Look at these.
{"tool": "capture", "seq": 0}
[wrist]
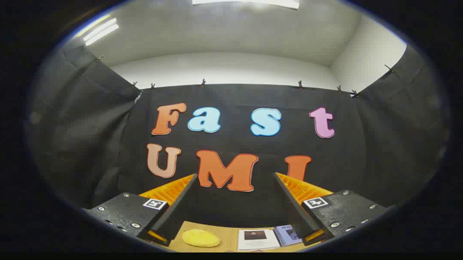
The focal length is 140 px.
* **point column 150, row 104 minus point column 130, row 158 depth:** 14 cm
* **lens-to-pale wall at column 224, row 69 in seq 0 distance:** 189 cm
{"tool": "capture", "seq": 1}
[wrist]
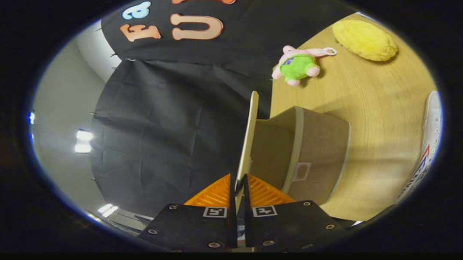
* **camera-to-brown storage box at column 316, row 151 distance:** 20 cm
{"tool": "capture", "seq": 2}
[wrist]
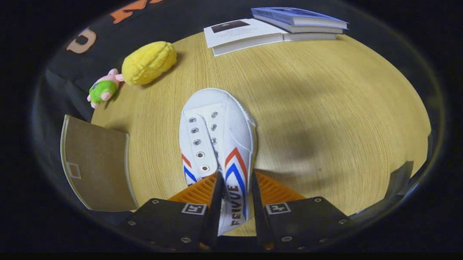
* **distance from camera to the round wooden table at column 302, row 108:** 17 cm
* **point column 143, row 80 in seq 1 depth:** 82 cm
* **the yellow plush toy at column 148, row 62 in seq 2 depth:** 23 cm
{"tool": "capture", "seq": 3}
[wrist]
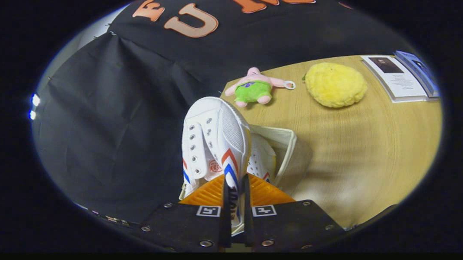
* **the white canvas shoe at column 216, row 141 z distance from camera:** 13 cm
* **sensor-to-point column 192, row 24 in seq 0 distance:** 142 cm
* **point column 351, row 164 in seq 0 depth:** 69 cm
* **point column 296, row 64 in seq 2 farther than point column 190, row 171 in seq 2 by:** 7 cm
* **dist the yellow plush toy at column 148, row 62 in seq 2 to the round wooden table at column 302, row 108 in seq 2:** 31 cm
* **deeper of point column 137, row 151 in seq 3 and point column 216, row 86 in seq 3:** Point column 216, row 86 in seq 3
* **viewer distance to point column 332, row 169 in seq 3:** 25 cm
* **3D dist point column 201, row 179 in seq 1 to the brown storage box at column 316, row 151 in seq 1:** 85 cm
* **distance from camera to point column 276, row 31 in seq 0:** 152 cm
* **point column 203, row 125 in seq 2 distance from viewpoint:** 15 cm
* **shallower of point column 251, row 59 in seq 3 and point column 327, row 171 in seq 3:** Point column 327, row 171 in seq 3
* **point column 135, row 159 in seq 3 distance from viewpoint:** 74 cm
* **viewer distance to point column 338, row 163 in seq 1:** 23 cm
